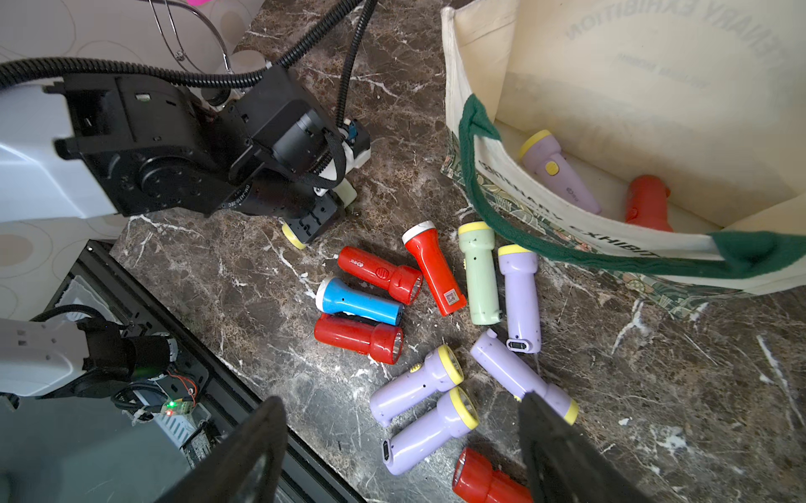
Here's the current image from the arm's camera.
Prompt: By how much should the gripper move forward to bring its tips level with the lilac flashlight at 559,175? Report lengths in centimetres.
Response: Roughly 29 centimetres ahead of the tips.

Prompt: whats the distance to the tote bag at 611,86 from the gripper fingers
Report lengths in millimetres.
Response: Distance is 376 millimetres.

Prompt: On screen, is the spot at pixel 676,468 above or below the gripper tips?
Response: The spot at pixel 676,468 appears below the gripper tips in the frame.

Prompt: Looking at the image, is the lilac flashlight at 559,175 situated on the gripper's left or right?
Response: That's right.

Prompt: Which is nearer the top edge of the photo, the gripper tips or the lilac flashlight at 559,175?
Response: The lilac flashlight at 559,175 is nearer the top of the photo than the gripper tips.

